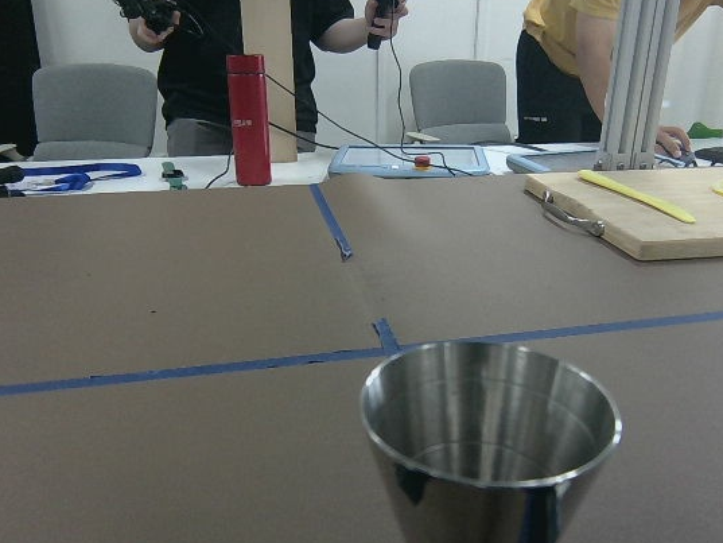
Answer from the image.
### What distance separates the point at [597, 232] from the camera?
55.5 cm

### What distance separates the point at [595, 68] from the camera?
148.1 cm

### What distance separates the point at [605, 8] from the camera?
147.8 cm

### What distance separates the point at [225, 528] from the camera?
24.6 cm

